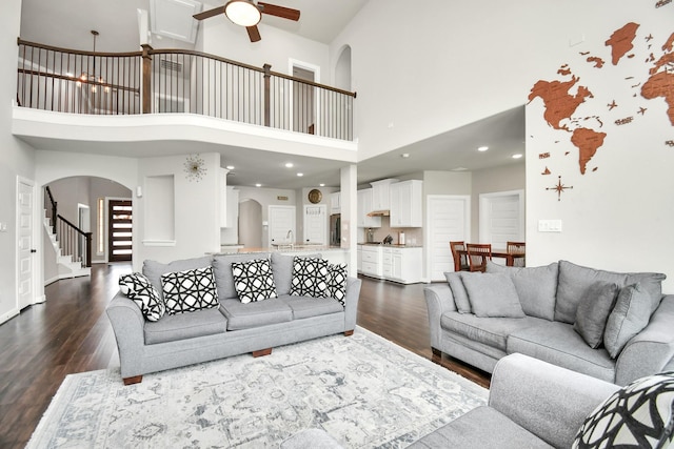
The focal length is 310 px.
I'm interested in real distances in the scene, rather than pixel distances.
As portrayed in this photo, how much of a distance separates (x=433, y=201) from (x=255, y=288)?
4.92 m

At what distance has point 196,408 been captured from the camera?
218 cm

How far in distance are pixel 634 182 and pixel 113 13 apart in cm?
852

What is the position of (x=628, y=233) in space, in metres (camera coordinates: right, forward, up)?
(2.45, 2.59, -0.08)

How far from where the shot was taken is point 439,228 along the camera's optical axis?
7.05m

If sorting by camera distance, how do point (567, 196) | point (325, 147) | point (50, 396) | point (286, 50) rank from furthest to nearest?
1. point (286, 50)
2. point (325, 147)
3. point (567, 196)
4. point (50, 396)

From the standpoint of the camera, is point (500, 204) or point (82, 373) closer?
point (82, 373)

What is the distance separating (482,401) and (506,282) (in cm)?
114

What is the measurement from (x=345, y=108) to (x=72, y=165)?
504cm

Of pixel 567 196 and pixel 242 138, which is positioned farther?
pixel 242 138

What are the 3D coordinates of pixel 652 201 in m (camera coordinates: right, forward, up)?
(2.52, 2.46, 0.19)

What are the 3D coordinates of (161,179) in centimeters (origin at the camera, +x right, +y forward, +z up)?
(-326, 572, 84)

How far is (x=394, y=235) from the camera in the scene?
7.91 meters

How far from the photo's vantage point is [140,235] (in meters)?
5.61

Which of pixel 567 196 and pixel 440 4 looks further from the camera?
pixel 440 4

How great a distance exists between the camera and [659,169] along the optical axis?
2.43 metres

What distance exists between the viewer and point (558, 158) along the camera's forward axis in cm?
303

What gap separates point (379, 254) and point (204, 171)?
4.35 meters

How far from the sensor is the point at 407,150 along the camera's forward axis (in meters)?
5.14

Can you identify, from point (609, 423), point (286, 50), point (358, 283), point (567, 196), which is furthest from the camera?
point (286, 50)

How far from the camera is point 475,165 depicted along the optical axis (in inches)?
252

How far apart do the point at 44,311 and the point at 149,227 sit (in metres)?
1.86

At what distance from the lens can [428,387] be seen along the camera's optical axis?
244cm
